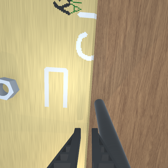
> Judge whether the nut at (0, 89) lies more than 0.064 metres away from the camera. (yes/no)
yes
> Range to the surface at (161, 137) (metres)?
Its depth is about 1.082 metres.
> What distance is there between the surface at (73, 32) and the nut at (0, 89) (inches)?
I get 3.1 inches.
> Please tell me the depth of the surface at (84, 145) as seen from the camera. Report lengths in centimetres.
11.5 centimetres, roughly.
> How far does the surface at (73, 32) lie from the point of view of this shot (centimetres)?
Roughly 9.3 centimetres from the viewpoint.
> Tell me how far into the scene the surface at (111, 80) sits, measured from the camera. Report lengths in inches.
38.6 inches from the camera.
